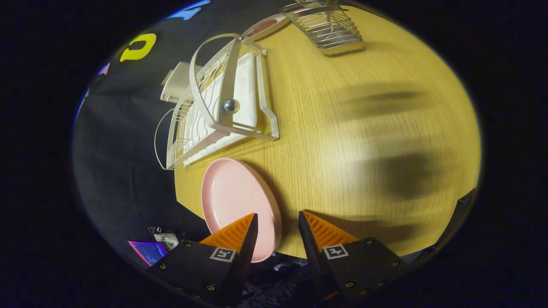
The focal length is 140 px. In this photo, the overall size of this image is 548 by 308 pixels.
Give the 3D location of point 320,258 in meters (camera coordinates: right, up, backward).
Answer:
(0.026, -0.070, -0.063)

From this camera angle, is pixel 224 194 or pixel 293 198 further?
pixel 224 194

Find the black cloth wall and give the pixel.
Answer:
(124,141)

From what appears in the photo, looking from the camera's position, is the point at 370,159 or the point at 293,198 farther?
the point at 293,198

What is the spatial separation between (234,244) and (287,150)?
0.420 feet

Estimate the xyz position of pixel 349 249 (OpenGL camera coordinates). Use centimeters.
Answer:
(4.4, -6.4, -6.1)

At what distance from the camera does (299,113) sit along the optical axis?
15.9 centimetres

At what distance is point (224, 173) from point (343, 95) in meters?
0.22

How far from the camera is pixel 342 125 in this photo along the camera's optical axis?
0.415ft

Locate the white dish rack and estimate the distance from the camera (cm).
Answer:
(222, 106), 11.1 cm

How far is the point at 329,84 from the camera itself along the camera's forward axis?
0.13m

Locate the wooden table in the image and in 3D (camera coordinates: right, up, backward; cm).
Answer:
(364, 85), at (9.0, 9.0, -10.7)

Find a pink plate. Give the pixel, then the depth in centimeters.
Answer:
(233, 199), 21.6 centimeters

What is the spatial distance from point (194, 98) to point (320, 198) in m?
0.16

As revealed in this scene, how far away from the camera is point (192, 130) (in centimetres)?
35.8

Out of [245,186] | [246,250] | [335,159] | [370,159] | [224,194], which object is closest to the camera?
[246,250]

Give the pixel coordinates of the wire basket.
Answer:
[327,28]

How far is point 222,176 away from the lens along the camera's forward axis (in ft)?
0.77

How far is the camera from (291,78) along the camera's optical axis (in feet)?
0.55

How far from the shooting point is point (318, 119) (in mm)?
143

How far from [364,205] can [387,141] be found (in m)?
0.07

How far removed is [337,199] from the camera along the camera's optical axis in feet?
0.41

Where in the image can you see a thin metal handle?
(332,10)
